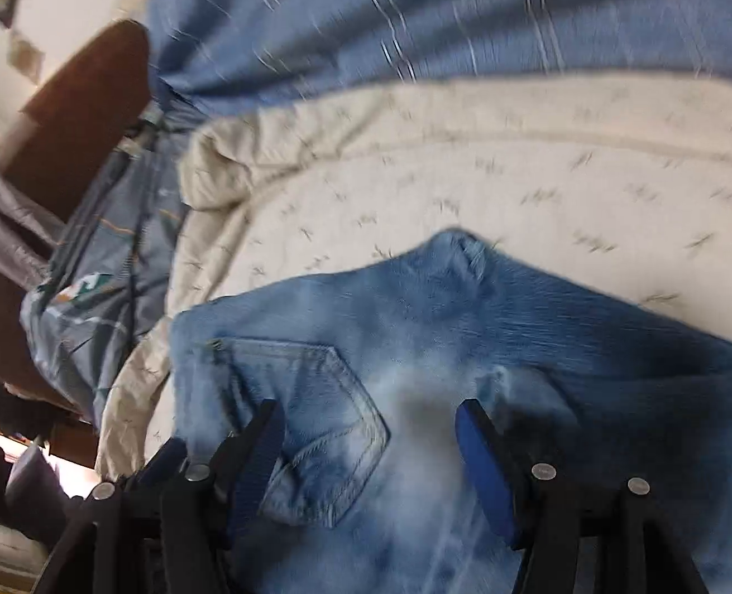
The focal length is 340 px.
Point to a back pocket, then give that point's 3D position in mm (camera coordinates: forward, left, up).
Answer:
(316,411), at (180, 27, -62)

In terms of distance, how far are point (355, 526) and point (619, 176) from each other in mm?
267

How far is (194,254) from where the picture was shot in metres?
0.379

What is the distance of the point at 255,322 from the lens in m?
0.213

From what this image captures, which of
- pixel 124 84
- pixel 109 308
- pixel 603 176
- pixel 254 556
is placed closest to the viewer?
pixel 254 556

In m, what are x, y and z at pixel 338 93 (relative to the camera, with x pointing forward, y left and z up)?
(0.373, 0.034, 0.252)

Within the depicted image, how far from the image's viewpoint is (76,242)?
1.294ft

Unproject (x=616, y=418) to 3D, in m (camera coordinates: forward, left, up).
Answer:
(0.109, -0.104, -0.049)

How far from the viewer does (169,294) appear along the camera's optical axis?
1.232 ft

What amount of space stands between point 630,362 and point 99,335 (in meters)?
0.503

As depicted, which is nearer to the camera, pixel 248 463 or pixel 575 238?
pixel 248 463

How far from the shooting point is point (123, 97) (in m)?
0.640

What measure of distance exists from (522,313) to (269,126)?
0.380m

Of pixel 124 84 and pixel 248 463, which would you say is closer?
pixel 248 463

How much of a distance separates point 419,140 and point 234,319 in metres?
0.225

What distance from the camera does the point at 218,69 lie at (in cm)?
37.2

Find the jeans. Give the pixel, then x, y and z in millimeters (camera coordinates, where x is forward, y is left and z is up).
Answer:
[529, 366], at (144, -75, -32)

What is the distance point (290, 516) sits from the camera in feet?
0.525

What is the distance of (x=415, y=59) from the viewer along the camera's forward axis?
0.304 metres
